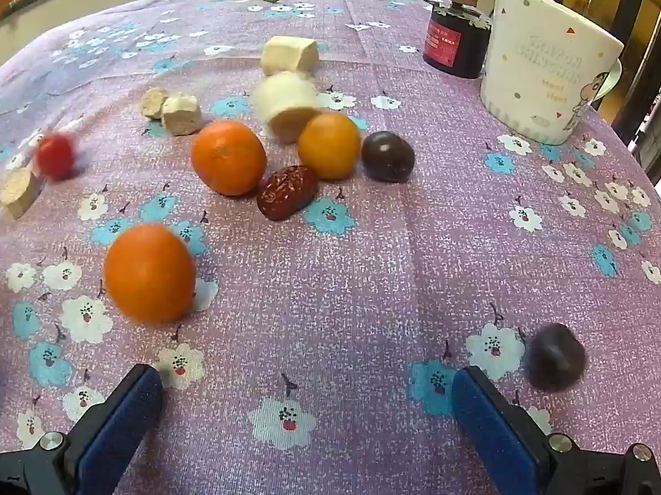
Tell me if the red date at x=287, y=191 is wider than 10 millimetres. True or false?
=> True
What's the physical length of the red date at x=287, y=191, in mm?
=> About 30 millimetres
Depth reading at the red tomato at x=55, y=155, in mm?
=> About 150 millimetres
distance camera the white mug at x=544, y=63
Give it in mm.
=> About 148 millimetres
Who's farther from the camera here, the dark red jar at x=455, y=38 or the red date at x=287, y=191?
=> The dark red jar
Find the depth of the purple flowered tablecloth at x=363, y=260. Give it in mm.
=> About 139 millimetres
